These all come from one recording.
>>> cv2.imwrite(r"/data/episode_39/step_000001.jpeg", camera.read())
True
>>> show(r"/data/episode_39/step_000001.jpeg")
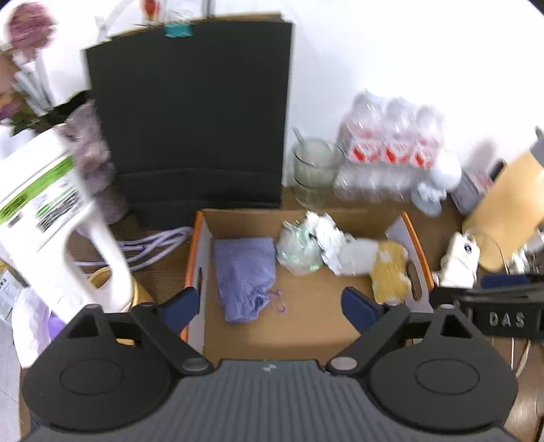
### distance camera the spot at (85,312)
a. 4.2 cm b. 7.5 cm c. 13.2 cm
b

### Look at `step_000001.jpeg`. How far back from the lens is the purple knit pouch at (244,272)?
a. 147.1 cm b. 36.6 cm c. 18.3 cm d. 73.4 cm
b

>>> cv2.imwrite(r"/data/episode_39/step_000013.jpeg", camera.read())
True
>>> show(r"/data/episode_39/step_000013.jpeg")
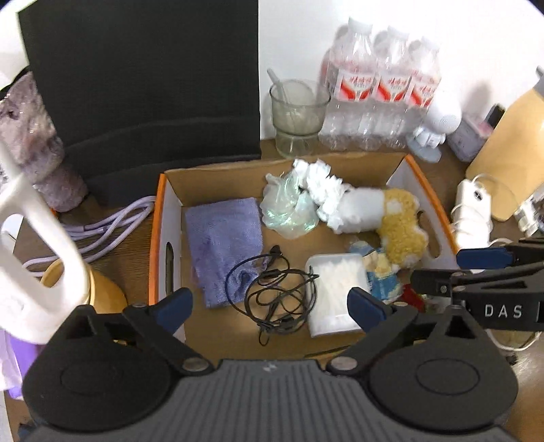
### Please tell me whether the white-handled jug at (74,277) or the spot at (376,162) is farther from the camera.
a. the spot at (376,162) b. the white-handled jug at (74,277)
a

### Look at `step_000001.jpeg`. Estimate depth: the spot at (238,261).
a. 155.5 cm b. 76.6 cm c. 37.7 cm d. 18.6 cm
c

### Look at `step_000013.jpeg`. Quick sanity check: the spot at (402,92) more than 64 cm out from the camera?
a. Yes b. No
b

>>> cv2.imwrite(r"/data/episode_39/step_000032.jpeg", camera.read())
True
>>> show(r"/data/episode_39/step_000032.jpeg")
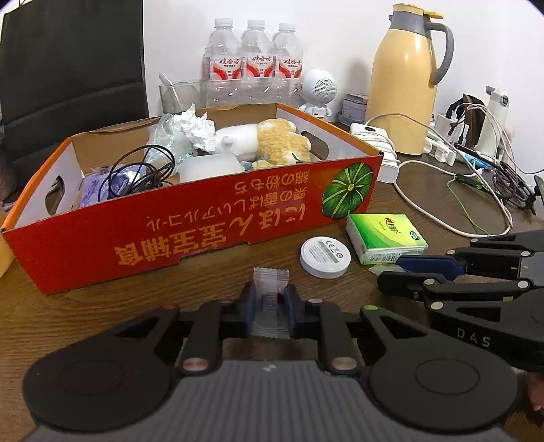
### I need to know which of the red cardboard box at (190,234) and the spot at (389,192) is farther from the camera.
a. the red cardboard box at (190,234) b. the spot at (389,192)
b

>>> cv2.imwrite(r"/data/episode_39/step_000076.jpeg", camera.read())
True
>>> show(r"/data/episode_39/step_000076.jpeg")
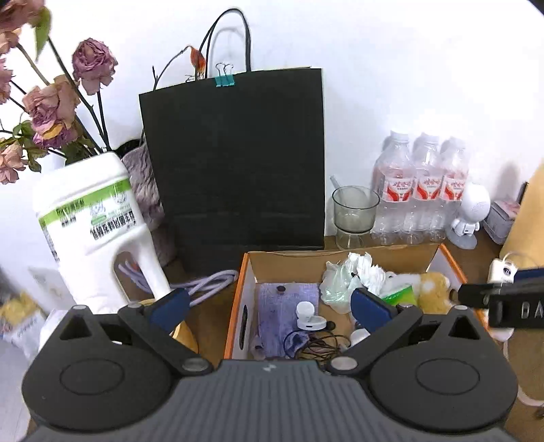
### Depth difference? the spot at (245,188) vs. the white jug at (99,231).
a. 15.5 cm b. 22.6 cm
a

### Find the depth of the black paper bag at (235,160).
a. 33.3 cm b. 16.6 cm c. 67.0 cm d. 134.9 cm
a

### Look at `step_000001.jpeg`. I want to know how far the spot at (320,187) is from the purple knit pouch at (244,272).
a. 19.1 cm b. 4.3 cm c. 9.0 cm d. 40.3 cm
a

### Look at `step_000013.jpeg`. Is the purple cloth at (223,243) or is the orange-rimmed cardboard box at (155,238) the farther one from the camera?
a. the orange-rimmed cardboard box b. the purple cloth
b

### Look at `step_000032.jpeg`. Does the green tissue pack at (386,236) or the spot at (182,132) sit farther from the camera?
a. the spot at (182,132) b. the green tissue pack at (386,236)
a

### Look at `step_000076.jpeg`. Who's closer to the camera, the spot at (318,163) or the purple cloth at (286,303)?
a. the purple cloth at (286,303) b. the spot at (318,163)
b

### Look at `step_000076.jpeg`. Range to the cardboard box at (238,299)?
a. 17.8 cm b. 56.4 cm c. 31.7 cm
c

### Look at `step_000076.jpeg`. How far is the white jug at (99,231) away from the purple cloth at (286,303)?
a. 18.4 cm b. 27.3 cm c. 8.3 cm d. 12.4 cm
b

